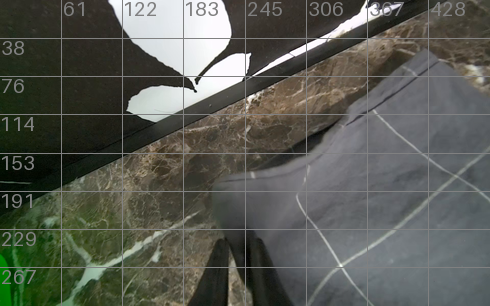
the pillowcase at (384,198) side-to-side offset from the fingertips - right by 3.6 inches
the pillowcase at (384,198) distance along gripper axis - 0.9 inches
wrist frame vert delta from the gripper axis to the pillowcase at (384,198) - up by 0.5 inches
